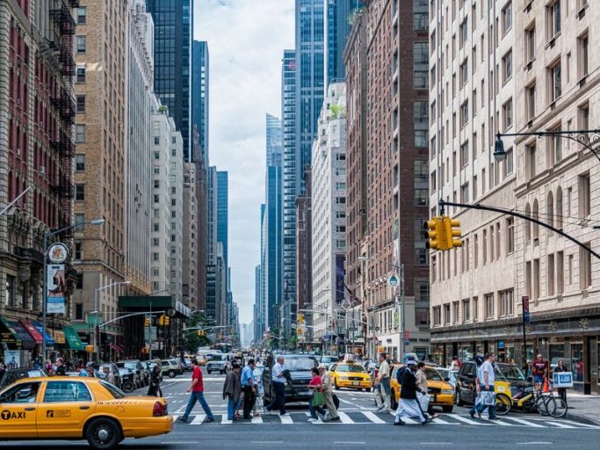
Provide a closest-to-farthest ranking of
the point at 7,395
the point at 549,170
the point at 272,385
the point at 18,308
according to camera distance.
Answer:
1. the point at 7,395
2. the point at 272,385
3. the point at 549,170
4. the point at 18,308

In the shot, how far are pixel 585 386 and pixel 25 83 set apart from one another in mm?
41905

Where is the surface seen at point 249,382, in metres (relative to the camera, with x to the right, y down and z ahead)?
(-1.54, 4.75, 31.15)

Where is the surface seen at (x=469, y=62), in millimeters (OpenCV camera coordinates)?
(12421, -11889, 76452)

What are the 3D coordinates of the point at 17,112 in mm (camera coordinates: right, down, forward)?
(-18484, -7323, 66920)

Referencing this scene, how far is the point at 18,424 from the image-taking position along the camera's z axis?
2100cm

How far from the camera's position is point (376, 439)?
23.3 meters

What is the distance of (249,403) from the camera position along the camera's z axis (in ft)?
102

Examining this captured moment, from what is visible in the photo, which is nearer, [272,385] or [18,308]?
[272,385]

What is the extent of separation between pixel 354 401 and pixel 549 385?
7845 mm

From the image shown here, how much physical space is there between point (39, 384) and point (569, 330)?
34688mm

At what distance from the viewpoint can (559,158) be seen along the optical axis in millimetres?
54540

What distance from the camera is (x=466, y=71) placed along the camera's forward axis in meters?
78.4

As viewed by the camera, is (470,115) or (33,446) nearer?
(33,446)

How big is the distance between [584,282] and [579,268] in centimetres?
71

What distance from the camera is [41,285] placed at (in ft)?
239

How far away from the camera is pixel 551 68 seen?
56.6 m

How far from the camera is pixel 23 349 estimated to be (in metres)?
68.2

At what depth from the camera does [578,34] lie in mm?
50851

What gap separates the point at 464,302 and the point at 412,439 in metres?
54.7

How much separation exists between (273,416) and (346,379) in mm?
21899

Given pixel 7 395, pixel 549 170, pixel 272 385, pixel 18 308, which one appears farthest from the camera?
pixel 18 308

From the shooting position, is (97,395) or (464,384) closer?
(97,395)
